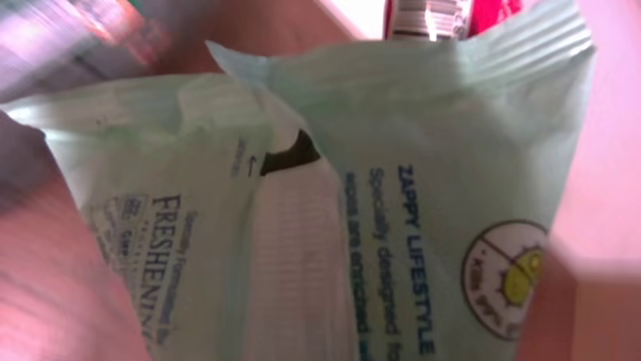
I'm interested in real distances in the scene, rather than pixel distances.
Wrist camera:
What's the straight distance from point (91, 55) over to point (579, 181)?
Answer: The Euclidean distance from point (91, 55) to point (579, 181) measures 97.5cm.
how far behind point (45, 213), depth-wise, is point (579, 181)?
Answer: The additional distance from the camera to point (579, 181), beyond point (45, 213), is 43.4cm.
Are the camera and point (81, 250) separated by more than 60cm? Answer yes or no.
Answer: no
Kindly provide the distance between point (45, 213) and point (87, 313).
Answer: The Euclidean distance from point (45, 213) to point (87, 313) measures 11.6cm.
Estimate depth: point (65, 251).
Answer: Measured from the camera, point (65, 251) is 34.4cm away.
Distance of point (87, 313) from the lens?
Answer: Point (87, 313) has a depth from the camera of 34.5cm.
Distance between point (65, 251) and point (48, 58) please
Answer: The estimated distance from point (48, 58) to point (65, 251) is 20.0cm.
